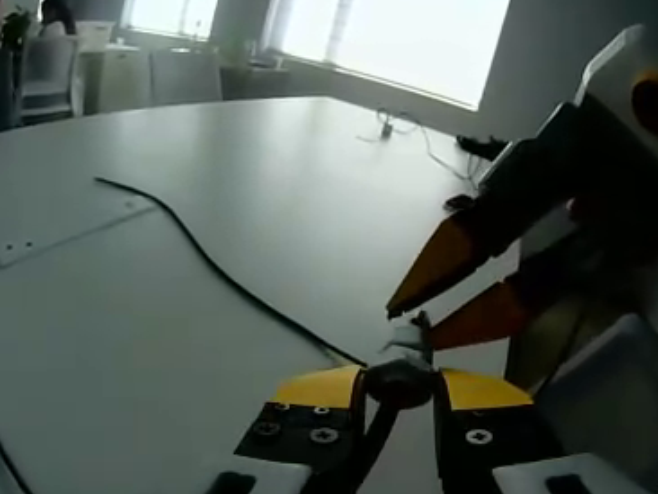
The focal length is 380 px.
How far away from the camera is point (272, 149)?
0.996 metres

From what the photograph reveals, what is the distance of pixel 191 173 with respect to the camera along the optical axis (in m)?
0.747

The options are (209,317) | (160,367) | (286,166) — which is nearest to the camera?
(160,367)

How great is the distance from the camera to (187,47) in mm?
3252

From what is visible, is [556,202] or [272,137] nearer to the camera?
[556,202]

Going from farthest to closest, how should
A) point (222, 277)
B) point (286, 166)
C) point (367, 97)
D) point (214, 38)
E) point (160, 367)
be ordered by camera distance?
point (214, 38), point (367, 97), point (286, 166), point (222, 277), point (160, 367)

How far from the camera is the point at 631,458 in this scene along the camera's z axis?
0.200 metres

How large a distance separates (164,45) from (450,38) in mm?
3060

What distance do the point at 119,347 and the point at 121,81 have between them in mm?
3608

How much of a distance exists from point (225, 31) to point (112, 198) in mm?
3099

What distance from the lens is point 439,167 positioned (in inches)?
47.86

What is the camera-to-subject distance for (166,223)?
563mm

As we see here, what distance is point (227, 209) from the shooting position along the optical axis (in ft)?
2.136

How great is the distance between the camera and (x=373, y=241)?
25.80 inches

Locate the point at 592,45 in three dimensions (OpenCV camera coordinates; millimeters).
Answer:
(1490, -1147, 1568)

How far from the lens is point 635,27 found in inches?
3.62

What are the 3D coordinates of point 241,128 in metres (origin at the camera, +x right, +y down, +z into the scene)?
(-0.285, -0.363, 1.139)

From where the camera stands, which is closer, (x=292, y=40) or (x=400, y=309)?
(x=400, y=309)

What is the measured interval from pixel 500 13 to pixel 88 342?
2537 millimetres

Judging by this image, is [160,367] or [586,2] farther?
[586,2]

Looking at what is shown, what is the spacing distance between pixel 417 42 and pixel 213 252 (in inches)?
90.79

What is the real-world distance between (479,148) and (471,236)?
164.0cm

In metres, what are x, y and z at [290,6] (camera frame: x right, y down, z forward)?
(-0.395, -1.929, 2.646)
